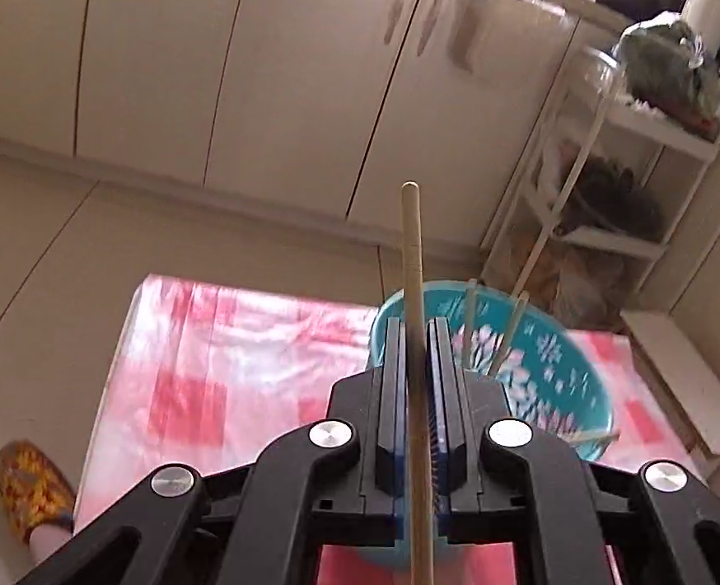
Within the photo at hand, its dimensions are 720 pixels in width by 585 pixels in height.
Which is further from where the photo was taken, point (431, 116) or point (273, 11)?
point (431, 116)

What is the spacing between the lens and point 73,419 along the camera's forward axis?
74.4 cm

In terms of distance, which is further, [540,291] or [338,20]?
[540,291]

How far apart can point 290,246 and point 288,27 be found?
20.85 inches

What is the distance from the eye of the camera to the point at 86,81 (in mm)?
1009

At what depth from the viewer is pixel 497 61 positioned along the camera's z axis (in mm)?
917

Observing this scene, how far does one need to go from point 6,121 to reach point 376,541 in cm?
144.1

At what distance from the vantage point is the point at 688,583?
0.047 m

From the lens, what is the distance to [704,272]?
3.175 feet

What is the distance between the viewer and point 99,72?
0.999 meters

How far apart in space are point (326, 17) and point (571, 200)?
66.6 centimetres

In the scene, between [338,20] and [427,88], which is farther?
[427,88]

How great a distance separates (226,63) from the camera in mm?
1007

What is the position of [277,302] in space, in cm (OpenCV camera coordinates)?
(-7.6, 1.0, 46.2)

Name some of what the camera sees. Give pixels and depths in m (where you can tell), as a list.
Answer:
- slipper (33, 486): 0.539 m
- teal cut-out basket (564, 371): 0.277 m
- white shelf trolley (610, 181): 1.094 m
- wooden chopstick (412, 247)

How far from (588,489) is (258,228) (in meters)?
1.252

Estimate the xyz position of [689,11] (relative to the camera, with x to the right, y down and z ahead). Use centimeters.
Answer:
(86.6, -71.1, 97.4)

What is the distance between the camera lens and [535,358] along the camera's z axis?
0.292 metres
